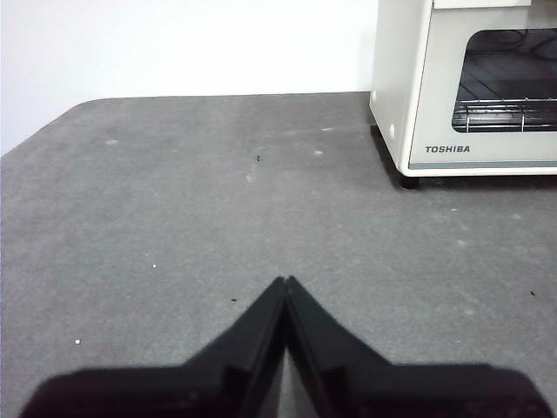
Of the surface at (523, 293) and the surface at (481, 129), the one nearer the lens is the surface at (523, 293).
The camera is separated from the surface at (246, 146) by 0.525 metres.
The surface at (38, 86) has a depth from the camera of 0.710 metres.
Measured in 3D, the distance from the surface at (481, 129) to the surface at (38, 86) is 0.726 metres.
The actual distance between the surface at (257, 390) and the surface at (246, 146) is close to 0.464 metres.
Measured from the camera, the closer of the surface at (330, 16) and the surface at (527, 387) is the surface at (527, 387).
